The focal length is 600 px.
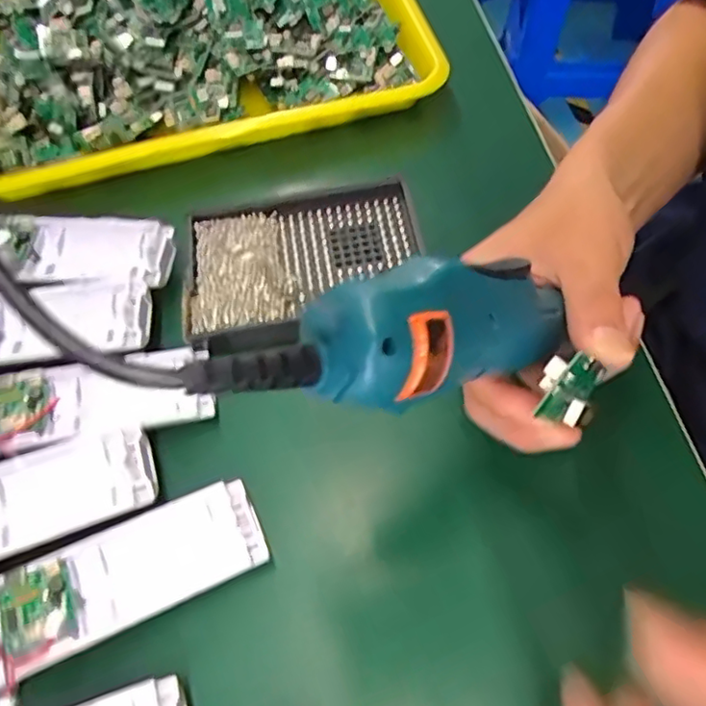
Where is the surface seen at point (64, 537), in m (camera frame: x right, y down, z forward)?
(-0.127, 0.081, 0.275)

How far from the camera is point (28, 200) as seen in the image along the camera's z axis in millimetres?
387

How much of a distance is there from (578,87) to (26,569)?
4.622 ft

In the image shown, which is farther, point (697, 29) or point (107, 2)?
point (107, 2)

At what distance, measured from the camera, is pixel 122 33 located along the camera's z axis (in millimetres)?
409

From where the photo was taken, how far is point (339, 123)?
41.4 cm

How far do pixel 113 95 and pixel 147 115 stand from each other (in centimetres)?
2.7

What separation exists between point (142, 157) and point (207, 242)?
7.9 centimetres

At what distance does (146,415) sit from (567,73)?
1.301 m

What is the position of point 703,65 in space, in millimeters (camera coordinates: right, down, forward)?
(195, -160, 325)

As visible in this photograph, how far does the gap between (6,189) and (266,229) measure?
0.164 m

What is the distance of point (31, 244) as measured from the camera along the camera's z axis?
14.13 inches

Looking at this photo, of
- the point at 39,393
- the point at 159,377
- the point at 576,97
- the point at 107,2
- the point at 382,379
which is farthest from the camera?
the point at 576,97

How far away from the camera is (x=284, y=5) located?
427 millimetres

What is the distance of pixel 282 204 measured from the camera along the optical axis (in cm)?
36.3

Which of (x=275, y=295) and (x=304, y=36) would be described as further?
(x=304, y=36)

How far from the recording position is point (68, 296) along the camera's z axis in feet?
1.091

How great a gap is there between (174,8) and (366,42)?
0.137 metres

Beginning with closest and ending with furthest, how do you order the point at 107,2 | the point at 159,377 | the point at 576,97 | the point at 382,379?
the point at 159,377
the point at 382,379
the point at 107,2
the point at 576,97

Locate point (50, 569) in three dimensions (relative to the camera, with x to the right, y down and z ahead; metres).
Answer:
(-0.130, 0.094, 0.269)

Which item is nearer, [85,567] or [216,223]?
[85,567]

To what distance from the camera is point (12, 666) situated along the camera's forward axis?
0.246m

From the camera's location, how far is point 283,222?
1.199 feet
